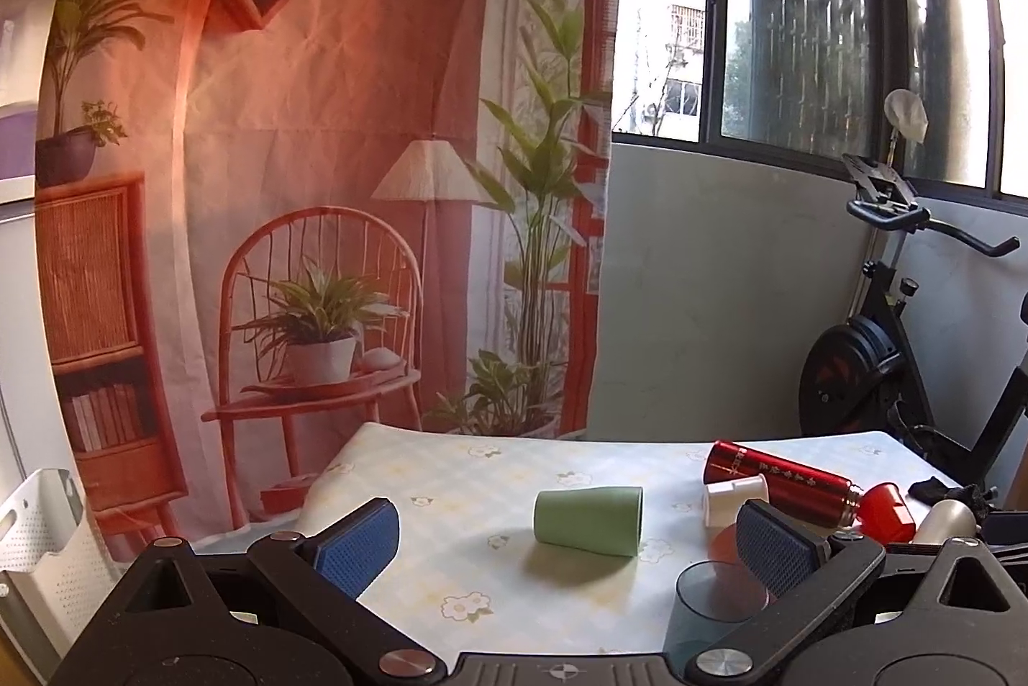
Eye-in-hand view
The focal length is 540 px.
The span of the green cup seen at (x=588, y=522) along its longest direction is 10.6 centimeters.
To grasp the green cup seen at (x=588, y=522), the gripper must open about 6.4 centimeters.
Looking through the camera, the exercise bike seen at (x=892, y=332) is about 126.1 centimeters away.
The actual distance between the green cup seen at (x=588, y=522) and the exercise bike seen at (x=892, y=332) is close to 117.8 centimeters.
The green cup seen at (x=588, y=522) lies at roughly 49.9 centimeters from the camera.
